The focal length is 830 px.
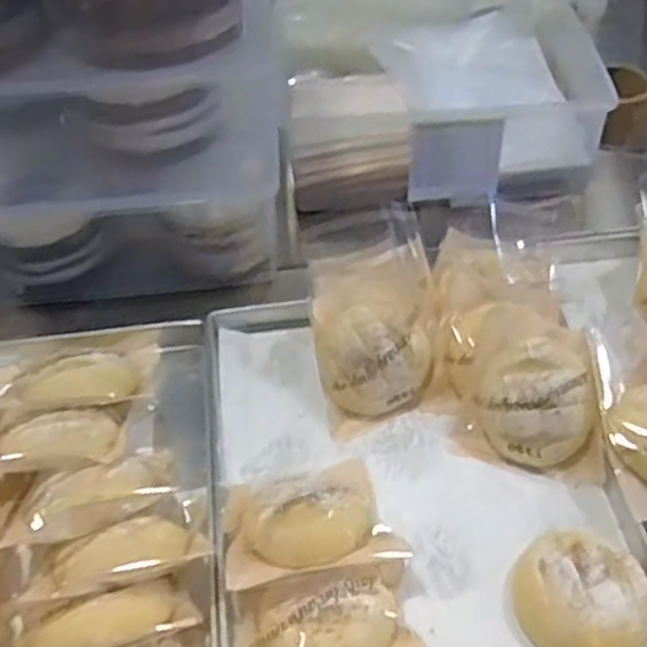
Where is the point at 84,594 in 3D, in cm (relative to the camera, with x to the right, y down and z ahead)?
(-16.2, 18.4, 56.3)

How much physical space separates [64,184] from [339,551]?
0.464 meters

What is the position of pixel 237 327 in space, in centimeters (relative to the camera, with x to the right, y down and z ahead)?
(-8.3, 0.4, 80.2)

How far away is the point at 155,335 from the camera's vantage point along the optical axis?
2.655 feet

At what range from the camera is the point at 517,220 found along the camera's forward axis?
761 millimetres

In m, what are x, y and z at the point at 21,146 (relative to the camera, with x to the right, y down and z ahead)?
(-0.314, -0.184, 0.876)

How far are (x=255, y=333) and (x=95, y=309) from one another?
7.97 inches

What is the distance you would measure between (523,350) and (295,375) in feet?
0.705

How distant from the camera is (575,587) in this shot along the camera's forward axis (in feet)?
1.916

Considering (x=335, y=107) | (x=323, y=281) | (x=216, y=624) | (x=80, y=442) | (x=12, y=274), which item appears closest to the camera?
(x=216, y=624)

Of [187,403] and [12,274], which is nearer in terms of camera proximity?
[187,403]

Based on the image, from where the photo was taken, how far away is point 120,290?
2.933ft

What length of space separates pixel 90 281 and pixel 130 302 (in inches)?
1.88

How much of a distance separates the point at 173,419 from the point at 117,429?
7.1 centimetres

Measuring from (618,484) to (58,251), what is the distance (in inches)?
23.02

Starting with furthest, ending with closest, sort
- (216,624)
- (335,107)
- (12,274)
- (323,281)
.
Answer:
(335,107), (12,274), (323,281), (216,624)

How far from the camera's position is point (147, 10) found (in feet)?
2.160

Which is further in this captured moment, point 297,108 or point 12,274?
point 297,108

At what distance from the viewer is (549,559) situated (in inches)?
23.75

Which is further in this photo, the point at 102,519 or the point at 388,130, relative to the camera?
the point at 388,130

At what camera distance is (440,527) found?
26.12 inches

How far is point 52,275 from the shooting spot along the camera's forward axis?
2.866 feet

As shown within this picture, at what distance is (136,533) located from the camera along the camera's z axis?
58.7 cm
